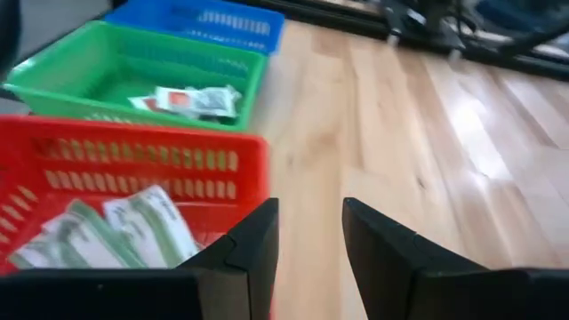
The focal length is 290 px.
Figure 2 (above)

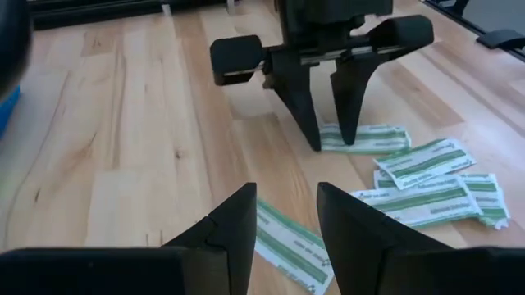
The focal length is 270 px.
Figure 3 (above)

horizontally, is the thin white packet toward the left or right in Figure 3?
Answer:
Right
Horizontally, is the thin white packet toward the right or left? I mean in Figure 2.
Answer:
Left
